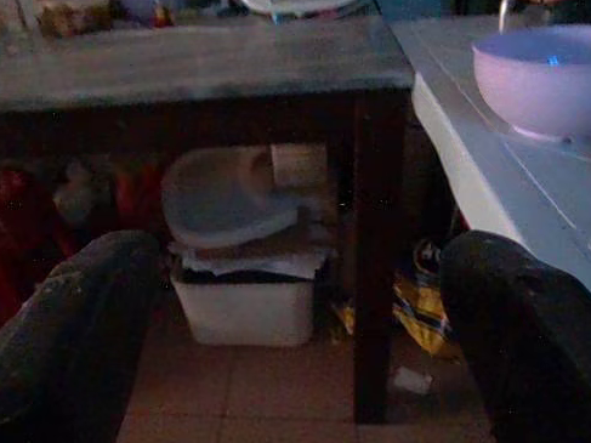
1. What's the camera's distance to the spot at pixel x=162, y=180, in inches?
Depth: 46.0 inches.
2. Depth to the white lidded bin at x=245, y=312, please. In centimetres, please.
The camera is 102.9 centimetres from the white lidded bin at x=245, y=312.
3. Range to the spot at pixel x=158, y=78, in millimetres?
I'd say 612 millimetres.
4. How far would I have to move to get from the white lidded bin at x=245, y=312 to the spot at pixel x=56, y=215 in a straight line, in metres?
Around 0.440 metres, point to point.
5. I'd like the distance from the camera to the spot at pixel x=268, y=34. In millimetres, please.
I'd say 783 millimetres.
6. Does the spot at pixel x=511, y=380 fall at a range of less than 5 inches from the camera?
yep
